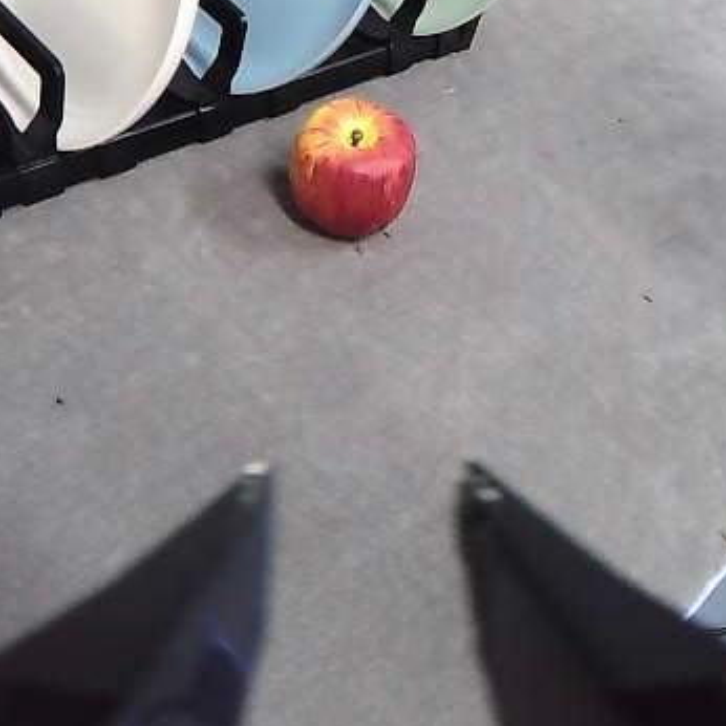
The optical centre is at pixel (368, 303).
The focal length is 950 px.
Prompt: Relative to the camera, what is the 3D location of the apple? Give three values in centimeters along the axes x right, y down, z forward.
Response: (-0.7, -8.3, 51.2)

